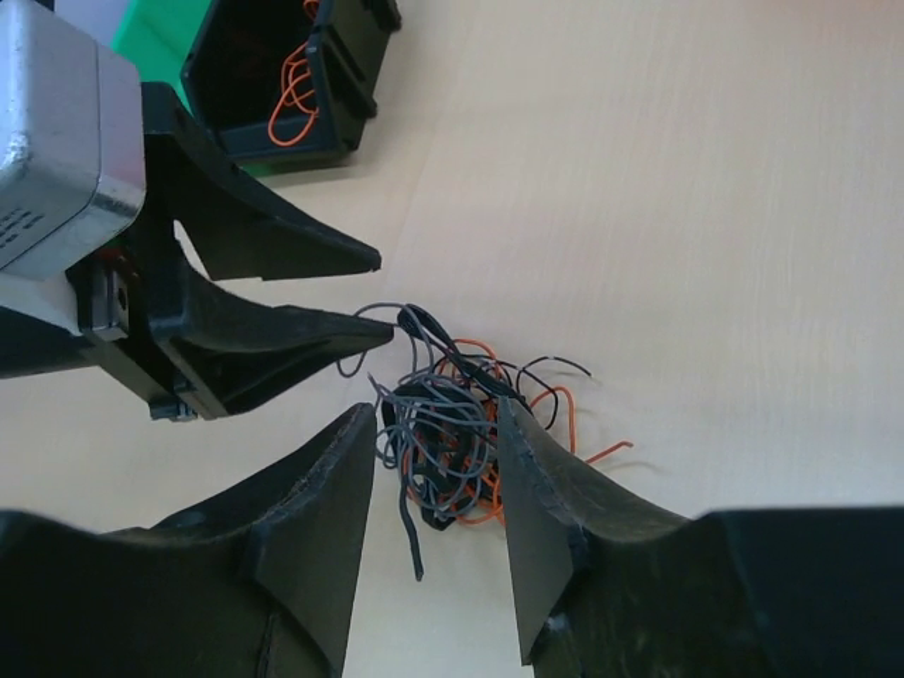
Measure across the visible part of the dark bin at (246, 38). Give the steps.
Real size ≈ 13.5 cm
Edges: (182, 83), (375, 83)
Apparent size = 375 - 182 = 193 px
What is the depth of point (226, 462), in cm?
35.4
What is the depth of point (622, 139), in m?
0.319
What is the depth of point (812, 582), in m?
0.031
